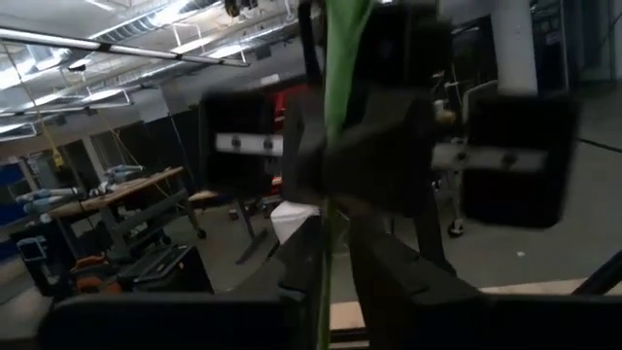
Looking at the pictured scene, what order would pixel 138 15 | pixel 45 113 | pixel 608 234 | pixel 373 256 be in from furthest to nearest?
pixel 45 113, pixel 138 15, pixel 608 234, pixel 373 256

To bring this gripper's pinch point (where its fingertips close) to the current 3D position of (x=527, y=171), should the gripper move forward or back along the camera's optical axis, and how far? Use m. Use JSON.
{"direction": "forward", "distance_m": 0.034}

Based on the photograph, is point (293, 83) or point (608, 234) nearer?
point (608, 234)

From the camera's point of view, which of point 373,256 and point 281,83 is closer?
point 373,256

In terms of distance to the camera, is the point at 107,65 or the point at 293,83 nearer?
the point at 293,83

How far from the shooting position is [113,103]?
191.91 inches

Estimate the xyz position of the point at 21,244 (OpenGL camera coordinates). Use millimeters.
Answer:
(-2869, -659, -3068)

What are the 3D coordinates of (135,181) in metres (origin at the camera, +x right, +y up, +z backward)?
(-1.965, -0.040, -3.462)

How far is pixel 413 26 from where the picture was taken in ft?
0.52

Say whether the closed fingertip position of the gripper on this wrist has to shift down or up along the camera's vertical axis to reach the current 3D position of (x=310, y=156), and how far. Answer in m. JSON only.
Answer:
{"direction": "up", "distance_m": 0.025}

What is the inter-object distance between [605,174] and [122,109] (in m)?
6.06

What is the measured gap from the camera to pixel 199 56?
4.43 meters

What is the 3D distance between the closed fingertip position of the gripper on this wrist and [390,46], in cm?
10.8

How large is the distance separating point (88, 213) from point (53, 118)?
2.82 metres

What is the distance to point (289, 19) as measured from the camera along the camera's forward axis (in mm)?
4311

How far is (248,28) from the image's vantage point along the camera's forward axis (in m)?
4.34

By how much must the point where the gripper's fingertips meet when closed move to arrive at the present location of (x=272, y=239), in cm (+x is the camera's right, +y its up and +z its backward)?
(-43.5, -63.2, -320.2)

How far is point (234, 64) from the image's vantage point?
15.776ft

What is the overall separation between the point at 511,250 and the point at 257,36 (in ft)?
13.26

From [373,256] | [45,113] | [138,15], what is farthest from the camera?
[45,113]

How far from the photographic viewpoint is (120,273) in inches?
89.58

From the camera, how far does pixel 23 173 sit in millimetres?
4069

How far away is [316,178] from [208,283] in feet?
8.64

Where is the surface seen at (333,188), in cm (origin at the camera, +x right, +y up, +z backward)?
(0.6, -0.3, -9.2)

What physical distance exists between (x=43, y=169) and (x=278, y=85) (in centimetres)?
315.1

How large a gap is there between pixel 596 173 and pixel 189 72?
17.054 feet

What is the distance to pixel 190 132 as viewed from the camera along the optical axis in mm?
4701
